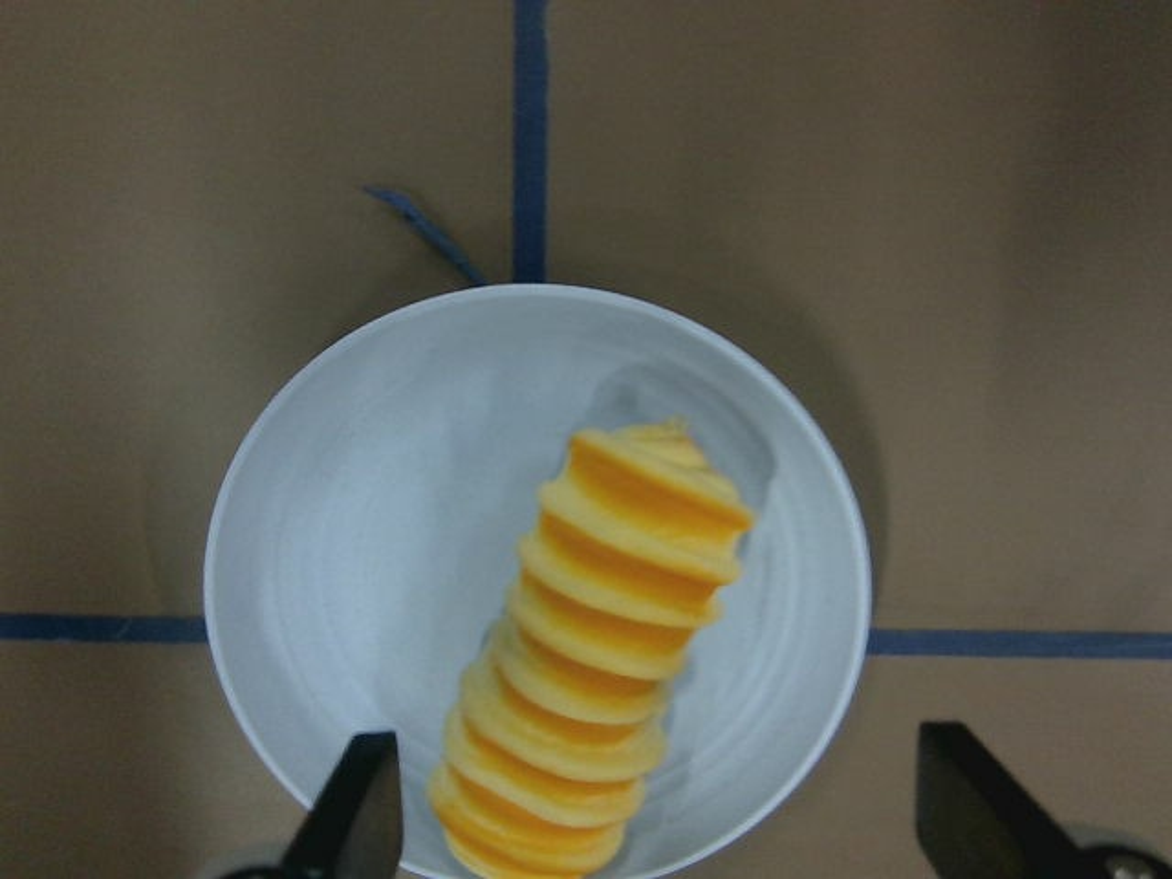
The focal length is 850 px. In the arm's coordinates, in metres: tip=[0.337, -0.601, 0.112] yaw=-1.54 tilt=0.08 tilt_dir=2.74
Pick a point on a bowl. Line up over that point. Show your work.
Bowl: pixel (376, 502)
Going straight down, the gripper lands at: (642, 599)
Offset right in the picture ≈ -0.084 m
Offset up in the picture ≈ 0.018 m
Picture right, in the arm's axes = (cos(yaw), sin(yaw)) = (cos(-1.54), sin(-1.54)) = (0.031, -1.000)
Picture up, in the arm's axes = (-sin(yaw), cos(yaw)) = (1.000, 0.031)
Move = offset right * picture right + offset up * picture up = -0.084 * (0.031, -1.000) + 0.018 * (1.000, 0.031) = (0.015, 0.085) m
New position = tip + move = (0.337, -0.601) + (0.015, 0.085) = (0.352, -0.516) m
Distance to move = sqrt(0.015^2 + 0.085^2) = 0.086 m
Lined up to begin with (within 0.02 m)? 0.086 >= 0.02, so no
